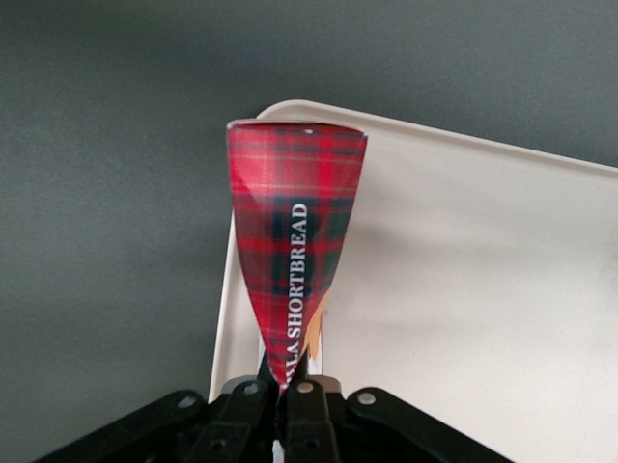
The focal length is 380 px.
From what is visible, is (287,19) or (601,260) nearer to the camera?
(287,19)

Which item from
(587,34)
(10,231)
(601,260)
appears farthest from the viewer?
(601,260)

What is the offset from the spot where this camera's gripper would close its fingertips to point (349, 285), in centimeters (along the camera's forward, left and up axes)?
(8.4, -3.7, 2.0)

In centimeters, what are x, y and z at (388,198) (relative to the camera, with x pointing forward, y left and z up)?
(24.6, -5.1, 2.5)

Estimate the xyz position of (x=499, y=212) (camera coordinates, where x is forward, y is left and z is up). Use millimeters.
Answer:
(266, -134, 17)

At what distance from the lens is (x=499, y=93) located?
0.26 metres

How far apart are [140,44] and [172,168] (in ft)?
0.23

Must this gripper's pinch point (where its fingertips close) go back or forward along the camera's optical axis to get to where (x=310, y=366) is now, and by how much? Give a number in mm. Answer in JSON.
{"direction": "back", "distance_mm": 18}

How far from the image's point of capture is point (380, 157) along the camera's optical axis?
0.24 meters

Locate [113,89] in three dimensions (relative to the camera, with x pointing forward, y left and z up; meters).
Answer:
(0.205, 0.109, 0.081)

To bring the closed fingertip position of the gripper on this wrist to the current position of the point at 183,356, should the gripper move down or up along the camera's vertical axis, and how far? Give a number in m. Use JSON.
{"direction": "down", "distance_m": 0.023}

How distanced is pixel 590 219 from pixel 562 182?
0.132 feet

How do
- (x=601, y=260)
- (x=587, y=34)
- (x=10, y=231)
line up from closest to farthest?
(x=10, y=231) < (x=587, y=34) < (x=601, y=260)

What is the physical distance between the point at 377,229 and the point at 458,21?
0.14 m

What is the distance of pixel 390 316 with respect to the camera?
0.846 ft

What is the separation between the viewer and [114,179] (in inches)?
8.32

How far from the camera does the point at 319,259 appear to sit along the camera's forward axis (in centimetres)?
11.1

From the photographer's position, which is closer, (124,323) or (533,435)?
(124,323)

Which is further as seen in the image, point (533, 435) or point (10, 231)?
point (533, 435)

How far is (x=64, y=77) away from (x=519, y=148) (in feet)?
0.93

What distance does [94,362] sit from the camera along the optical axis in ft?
0.73

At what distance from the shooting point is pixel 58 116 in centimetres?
20.1

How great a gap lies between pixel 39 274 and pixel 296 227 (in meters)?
0.18

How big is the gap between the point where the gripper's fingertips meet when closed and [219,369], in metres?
0.09

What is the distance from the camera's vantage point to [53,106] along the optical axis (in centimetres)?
20.0

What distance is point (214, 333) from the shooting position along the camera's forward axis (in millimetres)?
236

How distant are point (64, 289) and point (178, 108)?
0.403 ft
